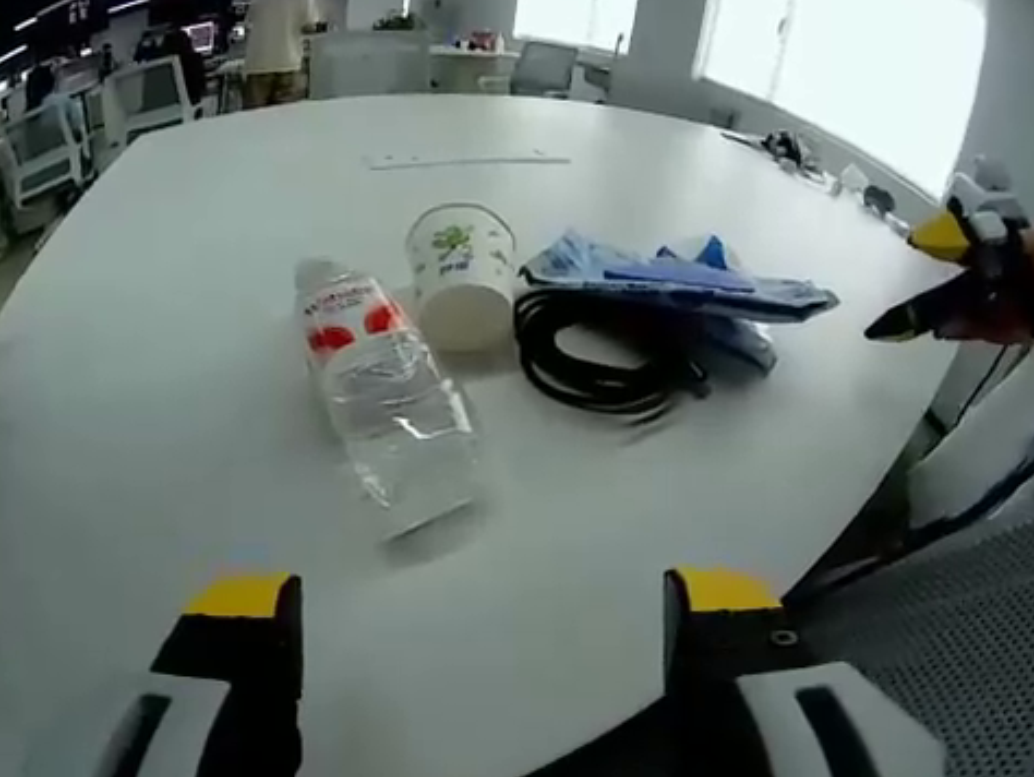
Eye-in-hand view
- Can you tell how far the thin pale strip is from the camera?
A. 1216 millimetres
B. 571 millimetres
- B
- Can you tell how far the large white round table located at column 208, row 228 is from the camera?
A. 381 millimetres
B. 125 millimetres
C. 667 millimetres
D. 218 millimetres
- A
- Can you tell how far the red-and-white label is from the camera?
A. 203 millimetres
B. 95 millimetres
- A
